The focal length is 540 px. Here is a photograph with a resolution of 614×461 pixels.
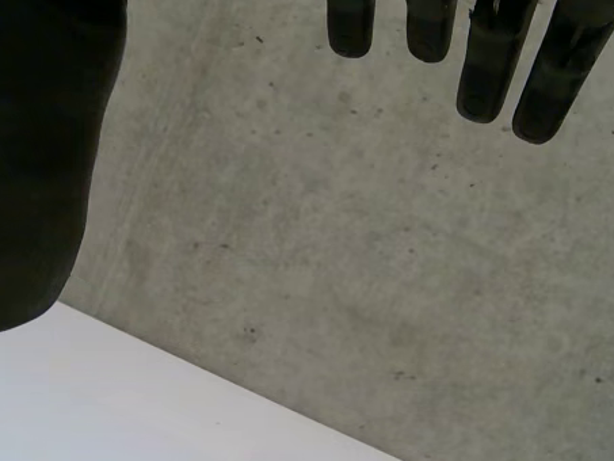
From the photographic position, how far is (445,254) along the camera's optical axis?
0.669m

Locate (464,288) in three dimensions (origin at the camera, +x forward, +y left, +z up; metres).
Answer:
(0.670, -0.200, -0.073)

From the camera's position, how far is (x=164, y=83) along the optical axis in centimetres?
69.5

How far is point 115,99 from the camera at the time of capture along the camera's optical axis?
708mm

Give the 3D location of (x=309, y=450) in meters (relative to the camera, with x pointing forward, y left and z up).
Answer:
(0.634, -0.003, -0.266)

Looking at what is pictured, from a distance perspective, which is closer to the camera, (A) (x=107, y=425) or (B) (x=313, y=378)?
(A) (x=107, y=425)

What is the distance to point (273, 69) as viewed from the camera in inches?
26.53

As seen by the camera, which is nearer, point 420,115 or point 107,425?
point 107,425

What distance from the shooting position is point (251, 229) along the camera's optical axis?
2.294ft

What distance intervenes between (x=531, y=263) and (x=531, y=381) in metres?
0.155

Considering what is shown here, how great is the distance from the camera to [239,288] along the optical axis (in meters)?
0.710

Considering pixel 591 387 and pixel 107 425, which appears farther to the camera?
pixel 591 387

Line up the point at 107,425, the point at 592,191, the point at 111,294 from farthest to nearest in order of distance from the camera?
the point at 111,294 → the point at 592,191 → the point at 107,425

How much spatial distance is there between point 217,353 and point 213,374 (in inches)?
1.17

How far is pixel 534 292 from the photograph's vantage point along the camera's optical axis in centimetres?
65.8

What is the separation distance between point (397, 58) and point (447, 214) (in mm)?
200

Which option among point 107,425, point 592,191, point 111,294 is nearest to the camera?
point 107,425

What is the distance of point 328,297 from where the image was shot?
2.279ft

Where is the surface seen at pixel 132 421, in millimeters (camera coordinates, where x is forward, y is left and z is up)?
(553, 182, -198)

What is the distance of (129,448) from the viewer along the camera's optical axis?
1.681ft

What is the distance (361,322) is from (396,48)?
13.57 inches

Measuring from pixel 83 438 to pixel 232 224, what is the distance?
0.308 metres

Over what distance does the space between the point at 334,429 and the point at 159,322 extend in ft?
0.912
